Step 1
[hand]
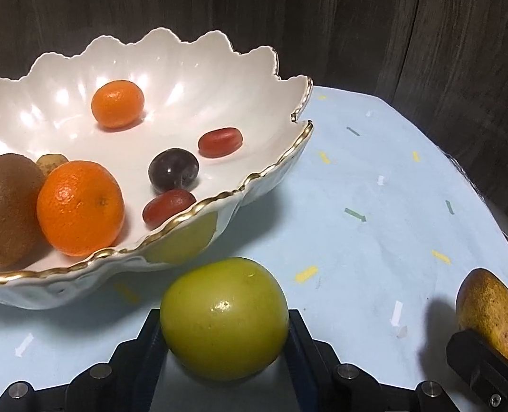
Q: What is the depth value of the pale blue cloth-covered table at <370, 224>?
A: 177 mm
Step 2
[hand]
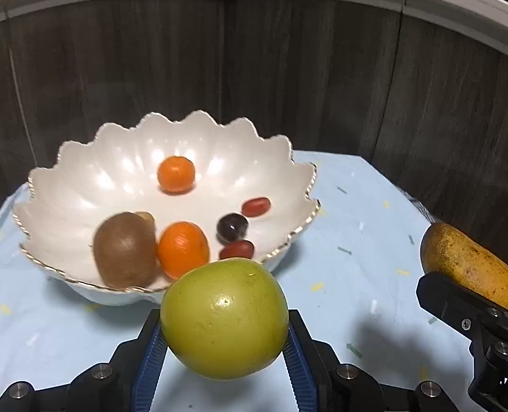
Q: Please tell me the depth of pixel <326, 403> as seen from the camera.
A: 63 mm
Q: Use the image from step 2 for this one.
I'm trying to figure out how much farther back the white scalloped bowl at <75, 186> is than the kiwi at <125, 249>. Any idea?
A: 96 mm
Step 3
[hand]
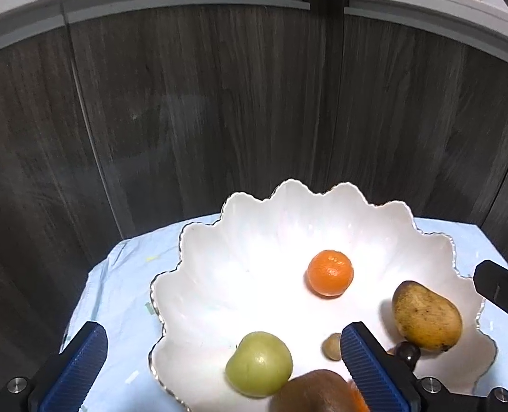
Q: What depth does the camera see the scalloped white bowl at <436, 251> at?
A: 249 mm
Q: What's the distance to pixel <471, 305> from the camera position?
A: 199 mm
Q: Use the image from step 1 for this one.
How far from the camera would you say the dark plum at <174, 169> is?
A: 155 mm
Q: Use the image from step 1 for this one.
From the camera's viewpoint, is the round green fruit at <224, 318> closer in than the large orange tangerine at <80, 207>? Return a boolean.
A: True
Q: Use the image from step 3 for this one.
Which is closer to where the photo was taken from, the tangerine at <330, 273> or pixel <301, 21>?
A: The tangerine at <330, 273>
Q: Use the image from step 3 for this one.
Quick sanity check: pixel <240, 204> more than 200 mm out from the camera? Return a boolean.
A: True
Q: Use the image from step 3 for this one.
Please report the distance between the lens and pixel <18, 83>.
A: 211 mm
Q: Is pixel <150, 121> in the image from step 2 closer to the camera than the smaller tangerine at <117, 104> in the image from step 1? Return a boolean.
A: False
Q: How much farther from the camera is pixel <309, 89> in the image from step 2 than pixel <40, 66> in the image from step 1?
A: 306 mm
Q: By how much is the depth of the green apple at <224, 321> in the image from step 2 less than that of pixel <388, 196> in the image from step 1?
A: 116 mm
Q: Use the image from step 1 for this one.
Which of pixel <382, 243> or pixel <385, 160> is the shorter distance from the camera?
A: Pixel <382, 243>
